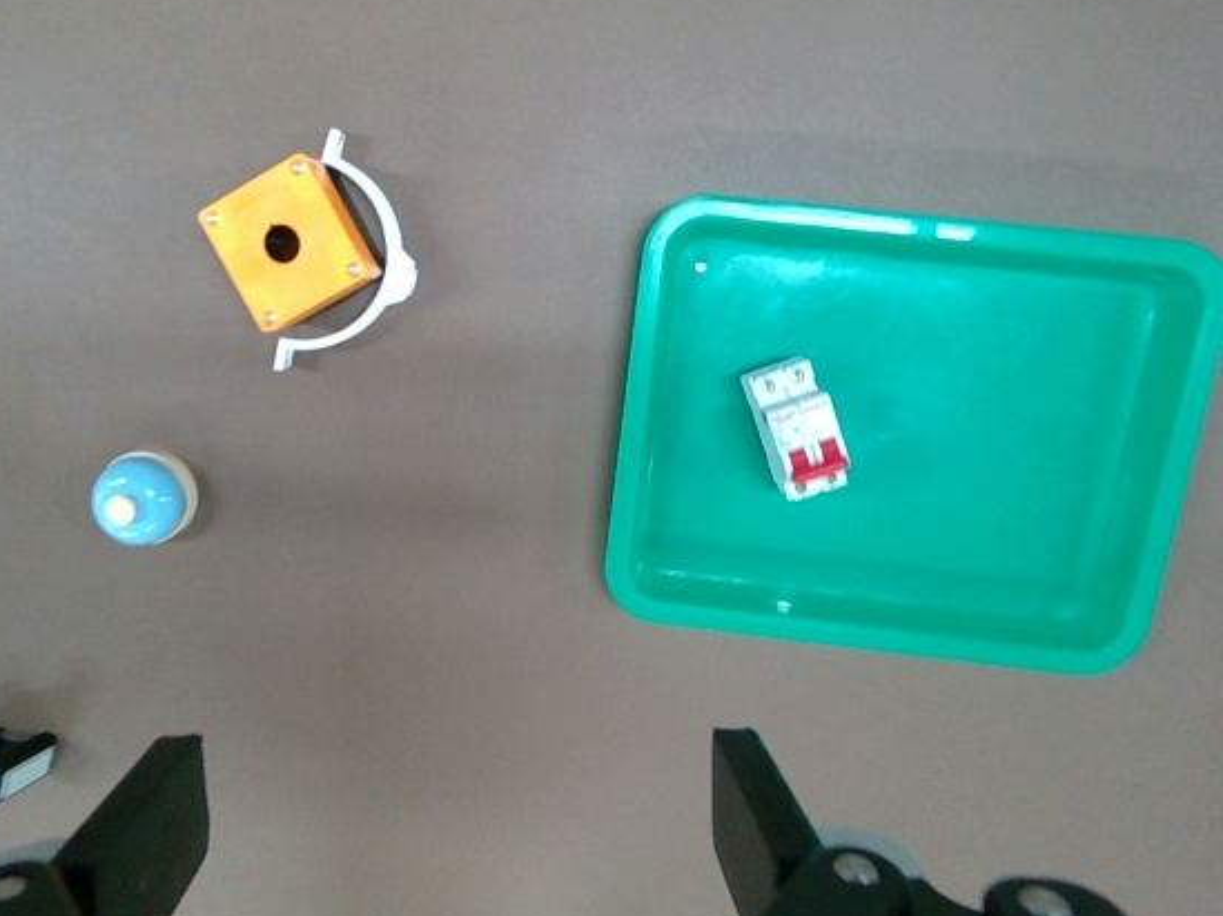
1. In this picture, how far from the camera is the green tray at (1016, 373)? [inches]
20.3
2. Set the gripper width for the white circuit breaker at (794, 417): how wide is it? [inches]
1.6
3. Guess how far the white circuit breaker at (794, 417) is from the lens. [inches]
18.9
